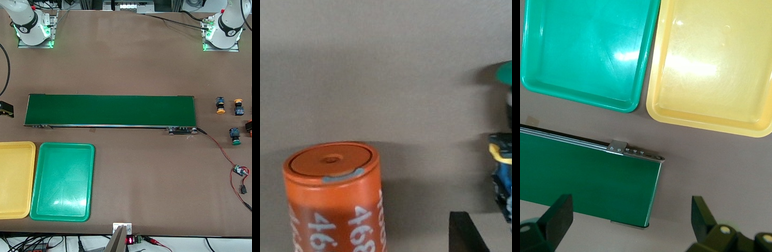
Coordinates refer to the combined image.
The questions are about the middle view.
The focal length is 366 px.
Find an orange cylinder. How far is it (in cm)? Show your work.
Position in the image: (337, 221)
Opposite edges: (292, 230), (385, 221)
Apparent span = sqrt((385 - 292)^2 + (230 - 221)^2) = 93 px
True span: about 4.2 cm
Distance from the camera = focal length * true span / apparent span = 366 * 4.2 / 93 = 16.5 cm
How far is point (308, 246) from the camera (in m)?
0.16
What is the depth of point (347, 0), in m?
0.18
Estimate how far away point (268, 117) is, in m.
0.19
